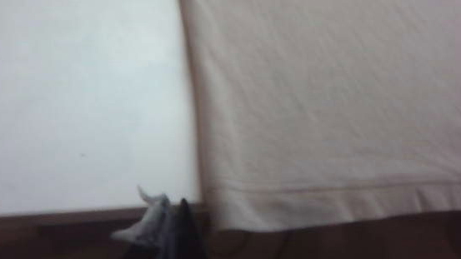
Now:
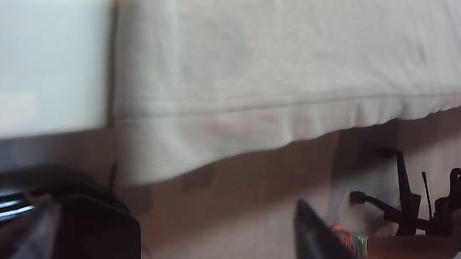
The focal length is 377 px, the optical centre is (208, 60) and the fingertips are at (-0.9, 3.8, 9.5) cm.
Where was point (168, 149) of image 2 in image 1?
[241, 211]
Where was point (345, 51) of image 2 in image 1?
[388, 146]
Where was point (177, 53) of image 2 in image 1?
[239, 153]
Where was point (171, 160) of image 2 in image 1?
[244, 219]
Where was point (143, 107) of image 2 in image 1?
[219, 182]
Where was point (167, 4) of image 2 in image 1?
[227, 124]
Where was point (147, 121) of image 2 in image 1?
[223, 191]
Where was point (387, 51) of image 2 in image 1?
[439, 144]
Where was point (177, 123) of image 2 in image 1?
[246, 196]
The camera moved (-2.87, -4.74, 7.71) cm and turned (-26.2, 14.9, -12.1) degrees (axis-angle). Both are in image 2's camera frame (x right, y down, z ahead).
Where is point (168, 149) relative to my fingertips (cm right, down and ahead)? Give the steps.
Match in image 1: (241, 211)
Lens distortion: small
Corrected for the turn = (241, 211) rotated by (26.2, -14.9, 12.1) degrees = (129, 26)
Shift in y = 26 - 149 = -123 px
Pixels from centre = 26 - 60 = -34 px
Depth = (focal length * move down - pixels from centre * move ahead) / shift = (377 * (-4.74) - (-34) * 7.71) / (-123) = (-1786.98 - (-262.14)) / (-123) = -1524.84 / (-123) = 12.4 cm
Right of the camera = (x - centre x) * depth / focal length = (168 - 208) * 12.4 / 377 = -1.3 cm
Down from the camera = (y - centre y) * depth / focal length = (149 - 60) * 12.4 / 377 = 2.9 cm
From the fingertips = (right, down, depth) - fingertips = (-1.3, 2.9, 12.4) - (-0.9, 3.8, 9.5) = (-0.4, -0.9, 2.9) cm
Between the fingers? no
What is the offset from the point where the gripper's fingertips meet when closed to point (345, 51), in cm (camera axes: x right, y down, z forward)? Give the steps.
Match in image 1: (388, 146)
Lens distortion: small
Corrected for the turn = (388, 146) rotated by (26.2, -14.9, 12.1) degrees = (274, -6)
Shift in x = 274 - 345 = -71 px
Pixels from centre = 274 - 208 = 66 px
Depth = (focal length * move right - pixels from centre * move ahead) / shift = (377 * (-2.87) - 66 * 7.71) / (-71) = (-1081.99 - 508.86) / (-71) = -1590.85 / (-71) = 22.4 cm
Right of the camera = (x - centre x) * depth / focal length = (345 - 208) * 22.4 / 377 = 8.1 cm
Down from the camera = (y - centre y) * depth / focal length = (51 - 60) * 22.4 / 377 = -0.5 cm
From the fingertips = (right, down, depth) - fingertips = (8.1, -0.5, 22.4) - (-0.9, 3.8, 9.5) = (9.0, -4.3, 12.9) cm
Between the fingers? no
